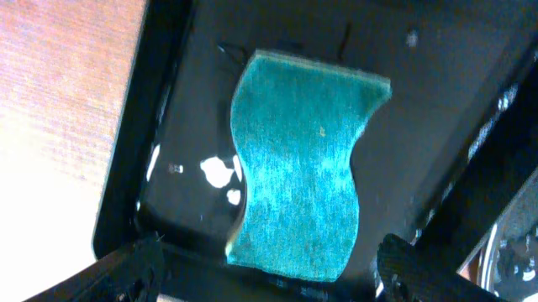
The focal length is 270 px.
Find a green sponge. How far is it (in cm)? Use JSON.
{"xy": [305, 101], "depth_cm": 15.1}
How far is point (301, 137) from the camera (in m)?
0.157
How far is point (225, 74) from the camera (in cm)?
14.8
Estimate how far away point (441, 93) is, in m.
0.153
